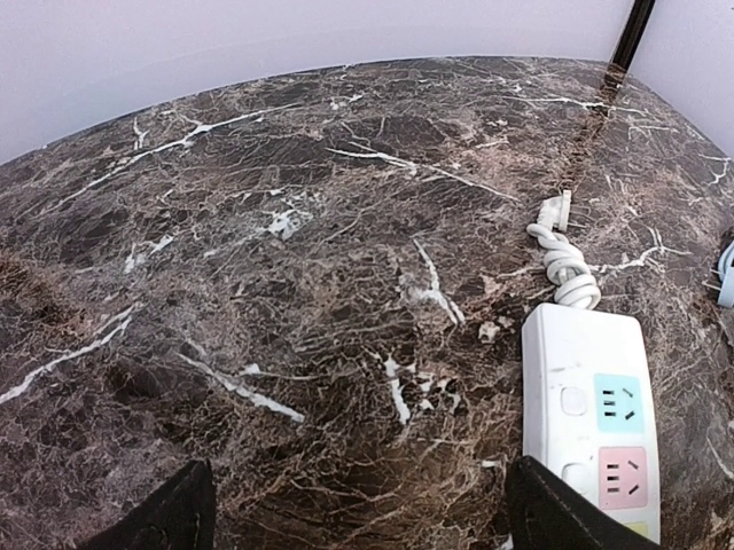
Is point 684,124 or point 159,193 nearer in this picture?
point 159,193

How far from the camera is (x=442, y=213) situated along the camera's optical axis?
293 mm

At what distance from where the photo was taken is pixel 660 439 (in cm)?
18.9

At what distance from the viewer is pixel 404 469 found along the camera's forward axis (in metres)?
0.186

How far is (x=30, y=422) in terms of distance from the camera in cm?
17.9

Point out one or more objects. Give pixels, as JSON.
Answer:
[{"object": "knotted cord", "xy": [562, 258]}]

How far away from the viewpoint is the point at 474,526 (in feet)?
0.549

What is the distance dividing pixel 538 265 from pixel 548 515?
22.8cm

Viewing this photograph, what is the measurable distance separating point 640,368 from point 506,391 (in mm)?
85

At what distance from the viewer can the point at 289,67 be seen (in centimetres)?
44.2

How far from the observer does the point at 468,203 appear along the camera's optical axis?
0.989ft

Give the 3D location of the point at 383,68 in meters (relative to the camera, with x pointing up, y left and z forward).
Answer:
(0.258, -0.032, 0.440)

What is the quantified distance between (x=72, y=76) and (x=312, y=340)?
417mm

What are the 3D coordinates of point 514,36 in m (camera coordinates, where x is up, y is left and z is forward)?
(0.385, -0.251, 0.515)

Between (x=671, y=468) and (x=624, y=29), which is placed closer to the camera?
(x=671, y=468)

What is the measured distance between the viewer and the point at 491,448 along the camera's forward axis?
19.2 cm

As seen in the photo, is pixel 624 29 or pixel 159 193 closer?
pixel 159 193

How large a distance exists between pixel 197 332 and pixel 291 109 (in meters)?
0.254
